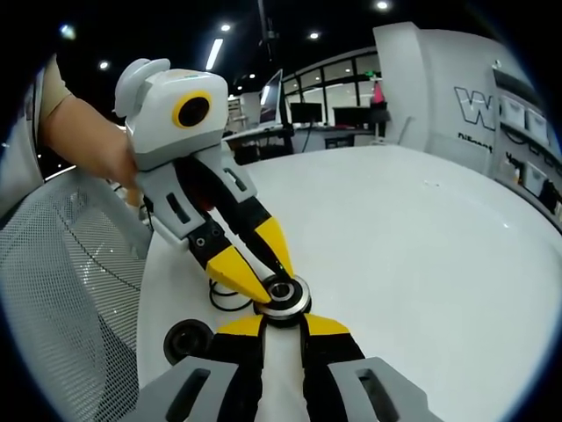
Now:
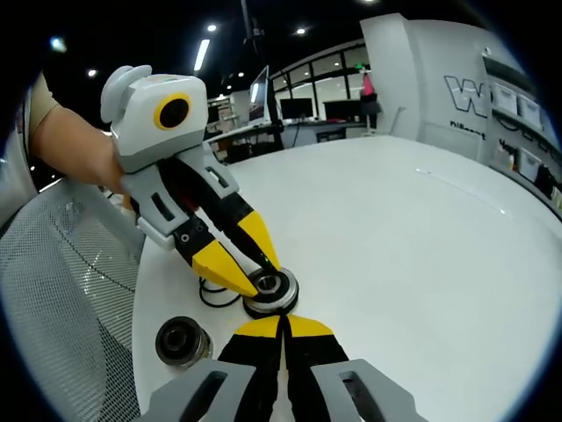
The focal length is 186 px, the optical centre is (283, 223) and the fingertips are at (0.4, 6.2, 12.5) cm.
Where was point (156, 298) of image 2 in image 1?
[163, 298]
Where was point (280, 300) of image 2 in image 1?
[293, 308]
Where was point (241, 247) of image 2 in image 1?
[256, 253]
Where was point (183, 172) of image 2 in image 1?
[200, 172]
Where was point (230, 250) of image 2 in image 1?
[245, 255]
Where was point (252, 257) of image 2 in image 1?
[267, 263]
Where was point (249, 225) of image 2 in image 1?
[266, 232]
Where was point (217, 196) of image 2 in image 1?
[234, 200]
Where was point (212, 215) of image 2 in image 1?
[228, 219]
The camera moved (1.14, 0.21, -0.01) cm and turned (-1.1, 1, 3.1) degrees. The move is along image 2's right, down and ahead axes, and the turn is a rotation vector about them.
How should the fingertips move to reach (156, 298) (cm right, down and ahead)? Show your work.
In image 1: (163, 298)
Lens distortion: too large to triangulate
Depth ≈ 14.4 cm
Right of the camera ≈ -12.7 cm
Down from the camera ≈ 7.6 cm
Offset = (right, down, depth) - fingertips = (-12.7, 7.6, 14.4) - (0.4, 6.2, 12.5) = (-13.1, 1.4, 1.9) cm
Between the fingers? no
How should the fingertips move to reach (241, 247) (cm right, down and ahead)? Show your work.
In image 1: (256, 253)
Lens distortion: too large to triangulate
Depth ≈ 14.5 cm
Right of the camera = (x - centre x) × depth / focal length = (241 - 283) × 14.5 / 186 = -3.3 cm
Down from the camera = (y - centre y) × depth / focal length = (247 - 223) × 14.5 / 186 = 1.9 cm
Offset = (right, down, depth) - fingertips = (-3.3, 1.9, 14.5) - (0.4, 6.2, 12.5) = (-3.7, -4.3, 2.0) cm
Between the fingers? no
